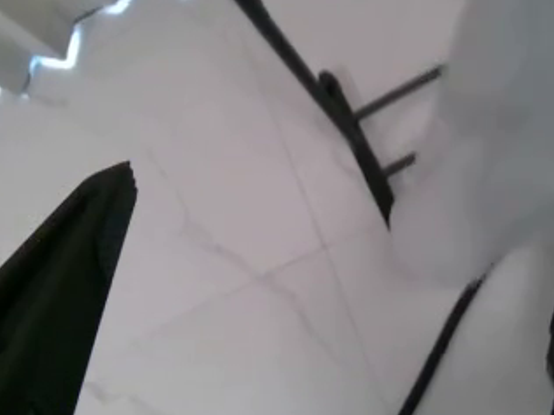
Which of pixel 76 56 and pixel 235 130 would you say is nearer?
pixel 235 130

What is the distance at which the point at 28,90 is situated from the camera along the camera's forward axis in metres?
1.616

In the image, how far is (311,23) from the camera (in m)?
1.319

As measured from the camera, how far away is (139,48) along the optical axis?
1510 mm

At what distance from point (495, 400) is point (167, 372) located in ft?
2.103

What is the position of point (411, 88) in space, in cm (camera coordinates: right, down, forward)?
(27.7, -24.6, 116.8)

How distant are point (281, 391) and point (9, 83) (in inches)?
43.98

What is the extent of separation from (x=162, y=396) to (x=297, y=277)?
37.0cm

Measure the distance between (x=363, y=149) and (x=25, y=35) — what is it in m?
0.952

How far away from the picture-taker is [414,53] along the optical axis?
119.2 cm

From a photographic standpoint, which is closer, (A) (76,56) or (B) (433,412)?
(B) (433,412)

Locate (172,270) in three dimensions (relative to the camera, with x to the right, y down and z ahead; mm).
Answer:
(-226, 137, 1270)

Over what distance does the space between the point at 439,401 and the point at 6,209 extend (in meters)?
1.163

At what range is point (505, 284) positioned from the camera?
99.5cm

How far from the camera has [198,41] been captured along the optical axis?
143.9cm

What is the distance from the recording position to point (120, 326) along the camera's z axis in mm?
1278

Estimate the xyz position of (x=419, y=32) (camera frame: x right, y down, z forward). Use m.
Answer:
(0.305, -0.374, 1.202)

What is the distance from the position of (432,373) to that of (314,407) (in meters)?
0.225

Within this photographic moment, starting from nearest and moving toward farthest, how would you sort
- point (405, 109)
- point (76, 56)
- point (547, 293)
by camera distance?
point (547, 293) < point (405, 109) < point (76, 56)

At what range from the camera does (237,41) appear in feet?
4.560

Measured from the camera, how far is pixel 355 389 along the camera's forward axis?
1042 millimetres

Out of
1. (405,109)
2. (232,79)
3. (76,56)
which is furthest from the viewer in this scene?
(76,56)
